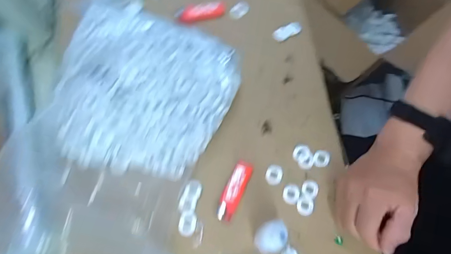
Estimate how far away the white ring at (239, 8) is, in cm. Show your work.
Opposite edges: (230, 17), (248, 3)
Physical span ≈ 3.8 cm
Span in pixels = √((248 - 230)² + (17 - 3)²) = 23 px
Focal length ≈ 300 px
Depth = focal length · physical span / span in pixels = 300 · 3.8 / 23 = 49.6 cm
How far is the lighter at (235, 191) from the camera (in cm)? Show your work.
Opposite edges: (246, 162), (220, 220)
Physical span ≈ 9.0 cm
Span in pixels = √((246 - 220)² + (220 - 162)²) = 64 px
Depth = focal length · physical span / span in pixels = 300 · 9.0 / 64 = 42.2 cm
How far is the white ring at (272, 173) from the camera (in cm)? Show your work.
Opposite edges: (274, 164), (274, 185)
Physical span ≈ 3.0 cm
Span in pixels = 185 - 164 = 21 px
Depth = focal length · physical span / span in pixels = 300 · 3.0 / 21 = 42.9 cm
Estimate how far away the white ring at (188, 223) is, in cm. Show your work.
Opposite edges: (187, 210), (187, 237)
Physical span ≈ 3.6 cm
Span in pixels = 237 - 210 = 27 px
Depth = focal length · physical span / span in pixels = 300 · 3.6 / 27 = 40.0 cm
